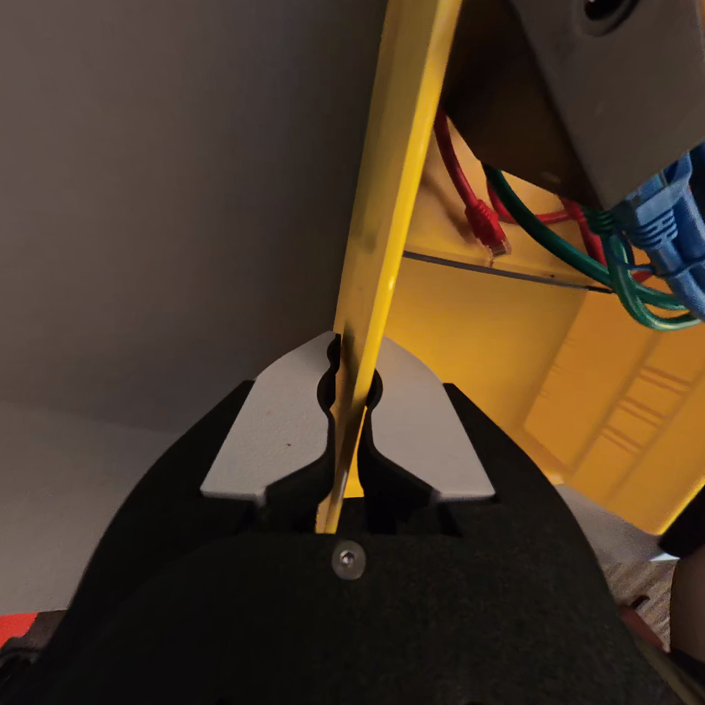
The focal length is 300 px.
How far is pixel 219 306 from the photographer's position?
0.551ft

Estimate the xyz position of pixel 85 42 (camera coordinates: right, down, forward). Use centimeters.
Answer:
(-10.4, -12.1, 11.5)

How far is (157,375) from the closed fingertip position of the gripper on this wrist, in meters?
0.122

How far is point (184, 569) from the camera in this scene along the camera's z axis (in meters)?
0.048

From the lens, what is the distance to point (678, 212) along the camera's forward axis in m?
0.081

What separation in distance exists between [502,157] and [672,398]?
180 mm

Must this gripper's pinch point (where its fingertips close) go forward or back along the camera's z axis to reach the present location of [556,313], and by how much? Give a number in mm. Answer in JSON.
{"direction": "forward", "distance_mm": 69}

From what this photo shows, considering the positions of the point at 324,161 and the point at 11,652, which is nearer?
the point at 324,161

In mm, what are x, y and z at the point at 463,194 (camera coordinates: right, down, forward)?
(55, -78, 146)

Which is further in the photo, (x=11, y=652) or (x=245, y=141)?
(x=11, y=652)

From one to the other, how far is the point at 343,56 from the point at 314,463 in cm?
17.3

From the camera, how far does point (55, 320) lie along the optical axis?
0.153 meters

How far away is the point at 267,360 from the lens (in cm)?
18.8

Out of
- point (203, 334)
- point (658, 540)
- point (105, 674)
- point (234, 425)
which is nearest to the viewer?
point (105, 674)

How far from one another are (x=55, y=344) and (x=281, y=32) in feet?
0.612

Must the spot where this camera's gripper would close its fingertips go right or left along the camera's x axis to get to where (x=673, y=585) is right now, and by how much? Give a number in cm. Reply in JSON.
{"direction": "right", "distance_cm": 49.7}

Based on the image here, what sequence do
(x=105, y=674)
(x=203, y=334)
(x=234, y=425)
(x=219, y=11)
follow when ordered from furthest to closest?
(x=203, y=334) > (x=219, y=11) > (x=234, y=425) > (x=105, y=674)

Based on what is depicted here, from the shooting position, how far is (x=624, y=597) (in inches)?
96.48

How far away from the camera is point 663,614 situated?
2620 millimetres

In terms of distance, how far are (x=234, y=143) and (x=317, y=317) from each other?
95 millimetres

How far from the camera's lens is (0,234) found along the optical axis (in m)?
0.133

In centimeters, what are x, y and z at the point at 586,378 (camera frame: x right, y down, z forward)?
(16.8, 1.9, 21.3)

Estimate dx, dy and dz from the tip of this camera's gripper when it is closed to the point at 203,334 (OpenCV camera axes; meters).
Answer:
(-0.086, -0.002, 0.028)

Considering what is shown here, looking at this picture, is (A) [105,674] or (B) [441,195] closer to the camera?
(A) [105,674]

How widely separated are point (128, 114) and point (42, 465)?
205 millimetres

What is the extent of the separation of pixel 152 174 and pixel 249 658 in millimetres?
175

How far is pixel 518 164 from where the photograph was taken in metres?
0.087
